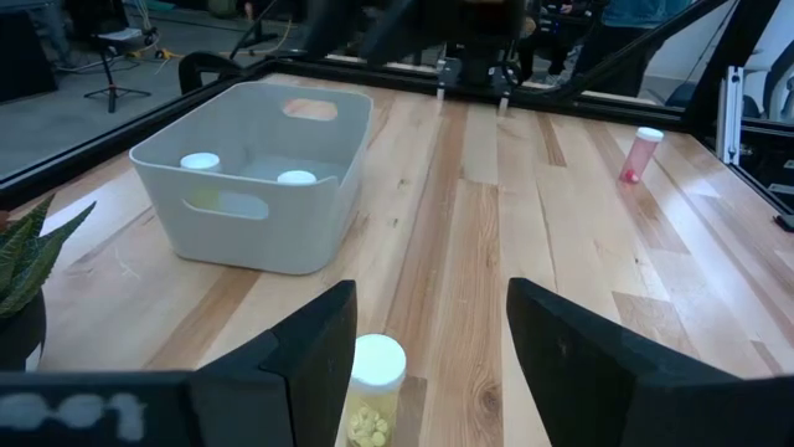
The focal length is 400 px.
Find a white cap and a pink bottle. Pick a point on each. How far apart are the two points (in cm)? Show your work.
White cap: at (379, 359), depth ≈ 18.3 cm
Pink bottle: at (649, 135), depth ≈ 46.2 cm
Difference across the image ≈ 34.2 cm
Depth difference = 46.2 - 18.3 = 27.9 cm
Straight-line distance = √(difference across the image² + depth difference²) = √(34.2² + 27.9²) = 44.1 cm
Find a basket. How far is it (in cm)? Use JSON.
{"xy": [246, 221], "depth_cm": 27.1}
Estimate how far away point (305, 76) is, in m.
0.746
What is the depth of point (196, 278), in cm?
29.3
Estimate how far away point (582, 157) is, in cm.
54.7
